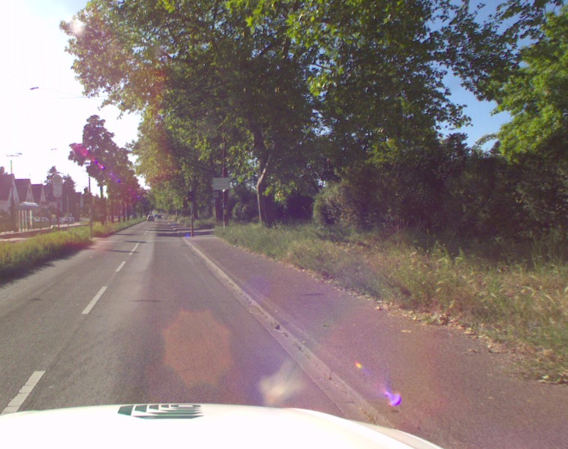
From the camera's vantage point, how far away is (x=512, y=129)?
42.7 meters

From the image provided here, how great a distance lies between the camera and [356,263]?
9624 millimetres

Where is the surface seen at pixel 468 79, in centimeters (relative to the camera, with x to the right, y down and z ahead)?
(655, -547, 2160)

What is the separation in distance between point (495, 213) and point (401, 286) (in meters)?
10.2

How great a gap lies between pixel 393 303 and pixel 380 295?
0.53 meters

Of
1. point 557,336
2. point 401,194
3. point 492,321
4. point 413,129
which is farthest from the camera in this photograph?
point 401,194

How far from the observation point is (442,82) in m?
17.0

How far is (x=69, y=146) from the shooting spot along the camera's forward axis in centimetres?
4264

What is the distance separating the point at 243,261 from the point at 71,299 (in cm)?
680

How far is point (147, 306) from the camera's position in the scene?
7.97m

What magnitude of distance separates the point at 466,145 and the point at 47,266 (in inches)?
641

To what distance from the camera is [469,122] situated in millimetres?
22281

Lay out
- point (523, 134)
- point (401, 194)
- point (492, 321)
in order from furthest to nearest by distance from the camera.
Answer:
point (523, 134), point (401, 194), point (492, 321)

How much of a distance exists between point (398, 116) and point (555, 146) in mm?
4739

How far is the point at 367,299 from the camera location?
28.2ft

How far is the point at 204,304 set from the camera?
332 inches

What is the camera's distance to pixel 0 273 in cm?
1120

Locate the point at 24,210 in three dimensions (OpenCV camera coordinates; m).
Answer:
(-27.65, -1.36, 49.08)

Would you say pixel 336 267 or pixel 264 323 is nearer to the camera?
pixel 264 323

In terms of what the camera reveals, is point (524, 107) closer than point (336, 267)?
No

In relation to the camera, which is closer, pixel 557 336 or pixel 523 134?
pixel 557 336

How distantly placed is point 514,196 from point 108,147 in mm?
36230

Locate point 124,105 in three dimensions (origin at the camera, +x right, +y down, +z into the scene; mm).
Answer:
(-7629, -5550, 22807)
